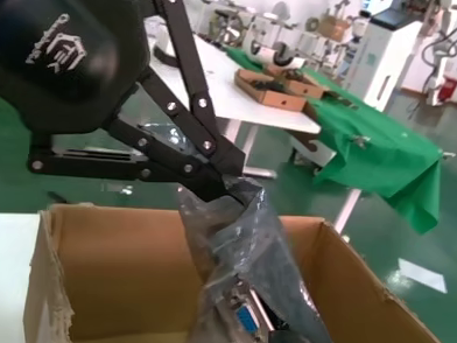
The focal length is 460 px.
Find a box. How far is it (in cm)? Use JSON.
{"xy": [274, 99], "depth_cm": 164.4}
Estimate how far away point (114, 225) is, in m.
0.435
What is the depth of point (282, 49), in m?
2.337
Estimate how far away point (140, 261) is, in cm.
46.5
